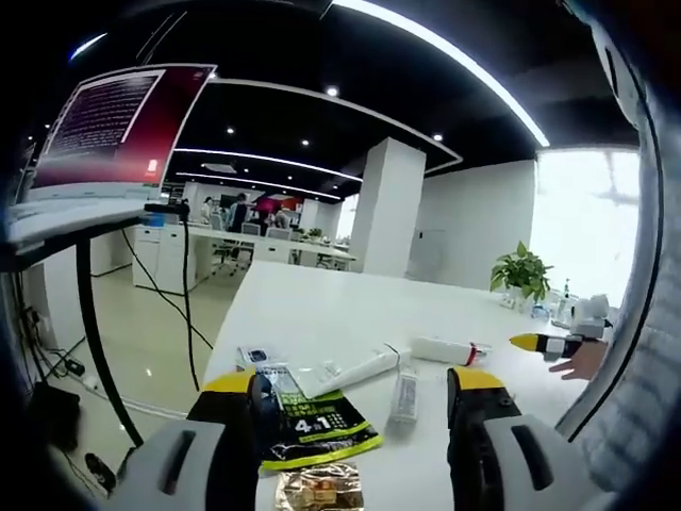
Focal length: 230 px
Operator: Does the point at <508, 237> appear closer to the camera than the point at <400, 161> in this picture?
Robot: yes
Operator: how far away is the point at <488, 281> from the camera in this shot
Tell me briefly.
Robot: I'd estimate 251 centimeters.
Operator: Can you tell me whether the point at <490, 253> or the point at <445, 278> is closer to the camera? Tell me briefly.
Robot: It's the point at <490, 253>.
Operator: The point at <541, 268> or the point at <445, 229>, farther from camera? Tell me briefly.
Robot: The point at <445, 229> is the farther one.
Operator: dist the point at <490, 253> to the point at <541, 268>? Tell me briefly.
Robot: roughly 183 centimeters
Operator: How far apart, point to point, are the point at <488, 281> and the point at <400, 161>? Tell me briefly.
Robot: Best guess: 208 centimeters.
